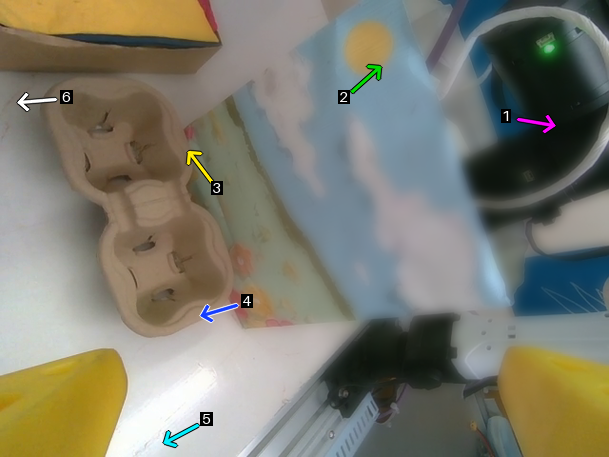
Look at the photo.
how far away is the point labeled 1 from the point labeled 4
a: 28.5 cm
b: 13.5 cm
a
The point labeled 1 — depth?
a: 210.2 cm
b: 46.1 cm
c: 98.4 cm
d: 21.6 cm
d
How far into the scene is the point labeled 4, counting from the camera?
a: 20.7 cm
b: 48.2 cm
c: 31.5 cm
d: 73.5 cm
c
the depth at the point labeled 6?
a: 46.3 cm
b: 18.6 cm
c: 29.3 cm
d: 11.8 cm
c
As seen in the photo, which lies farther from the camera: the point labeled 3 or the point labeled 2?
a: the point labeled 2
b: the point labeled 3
b
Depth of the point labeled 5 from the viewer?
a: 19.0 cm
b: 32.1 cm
b
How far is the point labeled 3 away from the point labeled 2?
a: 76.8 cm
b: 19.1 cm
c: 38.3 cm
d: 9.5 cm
b
